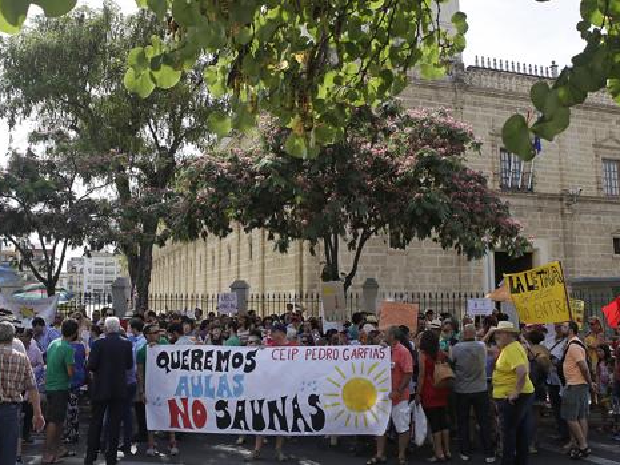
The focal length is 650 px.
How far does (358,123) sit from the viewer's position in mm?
14338

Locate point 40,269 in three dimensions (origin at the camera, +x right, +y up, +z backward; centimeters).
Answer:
(-829, -115, -1965)

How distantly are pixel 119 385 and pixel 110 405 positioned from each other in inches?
12.1

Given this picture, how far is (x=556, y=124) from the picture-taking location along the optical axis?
8.71ft

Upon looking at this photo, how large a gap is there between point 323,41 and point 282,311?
65.6ft

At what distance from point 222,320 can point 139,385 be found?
4646 millimetres

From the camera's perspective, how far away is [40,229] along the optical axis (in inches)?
647

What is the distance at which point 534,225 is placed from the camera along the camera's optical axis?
25.3m

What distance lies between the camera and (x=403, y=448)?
854cm

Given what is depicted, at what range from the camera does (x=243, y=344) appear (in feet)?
34.5

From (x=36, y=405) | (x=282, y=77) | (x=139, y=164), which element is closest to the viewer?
(x=282, y=77)

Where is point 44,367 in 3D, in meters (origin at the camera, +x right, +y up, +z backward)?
(-3.79, -1.93, -9.13)

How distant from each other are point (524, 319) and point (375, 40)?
803cm

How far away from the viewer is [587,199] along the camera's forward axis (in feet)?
86.7

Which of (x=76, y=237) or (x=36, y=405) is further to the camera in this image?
(x=76, y=237)

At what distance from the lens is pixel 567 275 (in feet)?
83.7

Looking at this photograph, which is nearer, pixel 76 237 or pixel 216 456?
pixel 216 456

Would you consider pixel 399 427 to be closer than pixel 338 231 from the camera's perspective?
Yes

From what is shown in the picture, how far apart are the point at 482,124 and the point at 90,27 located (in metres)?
14.5

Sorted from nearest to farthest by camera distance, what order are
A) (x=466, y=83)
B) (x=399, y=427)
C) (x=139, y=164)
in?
(x=399, y=427), (x=139, y=164), (x=466, y=83)

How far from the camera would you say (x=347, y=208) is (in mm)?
14417

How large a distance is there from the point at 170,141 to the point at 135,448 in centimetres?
1391

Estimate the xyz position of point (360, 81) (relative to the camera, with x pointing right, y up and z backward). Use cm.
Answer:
(39, 115, -496)
